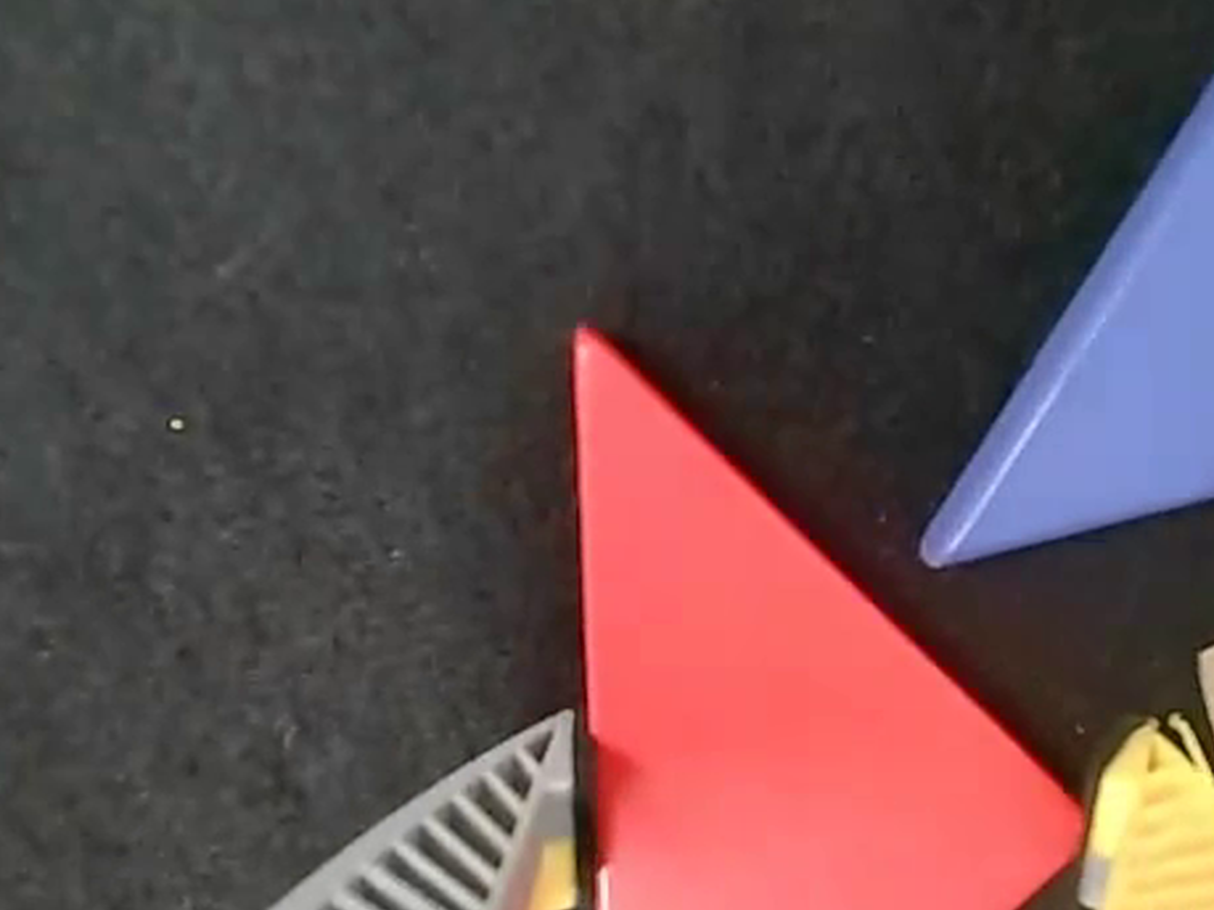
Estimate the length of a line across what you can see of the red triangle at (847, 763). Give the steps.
Actual size ≈ 4.0 cm
Edge pixels: (593, 775), (1032, 756)
Size in pixels = √((1032 − 593)² + (775 − 756)²) = 439 px
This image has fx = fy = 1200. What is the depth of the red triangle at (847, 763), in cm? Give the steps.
Distance from the camera = focal length × actual size ÷ size in pixels = 1200 × 4.0 ÷ 439 = 10.9 cm
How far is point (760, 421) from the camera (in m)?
0.104
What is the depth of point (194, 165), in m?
0.097
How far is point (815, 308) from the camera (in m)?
0.100
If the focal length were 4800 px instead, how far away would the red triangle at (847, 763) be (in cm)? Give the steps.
Distance from the camera = focal length × actual size ÷ size in pixels = 4800 × 4.0 ÷ 439 = 43.7 cm
